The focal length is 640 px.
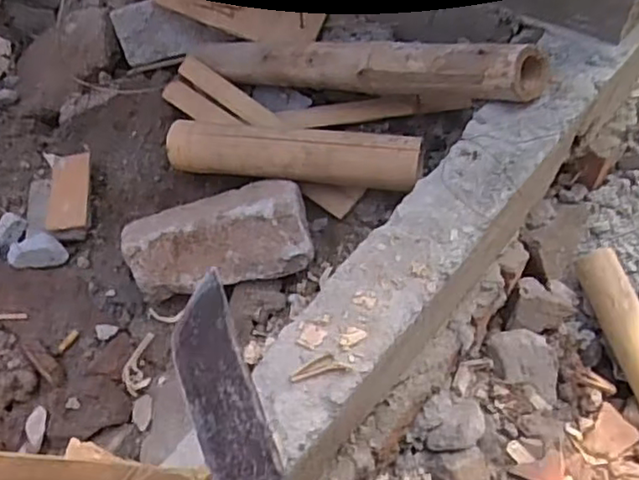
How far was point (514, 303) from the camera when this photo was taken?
76.8cm

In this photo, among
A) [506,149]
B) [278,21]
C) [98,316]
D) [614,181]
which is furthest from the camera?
[614,181]

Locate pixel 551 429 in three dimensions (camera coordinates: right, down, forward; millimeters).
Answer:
(267, 217, 739)

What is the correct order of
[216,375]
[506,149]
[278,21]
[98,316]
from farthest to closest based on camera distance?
[278,21]
[98,316]
[506,149]
[216,375]

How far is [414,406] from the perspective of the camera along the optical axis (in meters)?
0.66

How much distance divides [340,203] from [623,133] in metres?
0.39

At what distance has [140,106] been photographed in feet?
2.63

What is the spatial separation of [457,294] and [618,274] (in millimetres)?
241

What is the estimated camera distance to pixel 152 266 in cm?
62.0

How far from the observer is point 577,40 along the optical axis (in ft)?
2.05

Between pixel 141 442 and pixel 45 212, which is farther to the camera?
pixel 45 212

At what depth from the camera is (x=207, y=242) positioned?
63.4 centimetres

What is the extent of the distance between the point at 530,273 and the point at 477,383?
15.0 centimetres

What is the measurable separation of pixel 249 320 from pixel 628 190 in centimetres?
54.5

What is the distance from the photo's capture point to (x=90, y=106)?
816 mm

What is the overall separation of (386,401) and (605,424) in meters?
0.29

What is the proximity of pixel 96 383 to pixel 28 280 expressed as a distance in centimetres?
15.0

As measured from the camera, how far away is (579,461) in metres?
0.72

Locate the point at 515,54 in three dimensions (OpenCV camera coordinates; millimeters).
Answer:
(171, -161, 560)

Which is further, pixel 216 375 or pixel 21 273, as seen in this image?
pixel 21 273

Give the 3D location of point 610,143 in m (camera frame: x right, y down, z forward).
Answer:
(0.361, -0.120, 0.797)

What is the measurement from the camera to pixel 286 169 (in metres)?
0.67

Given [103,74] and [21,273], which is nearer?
[21,273]
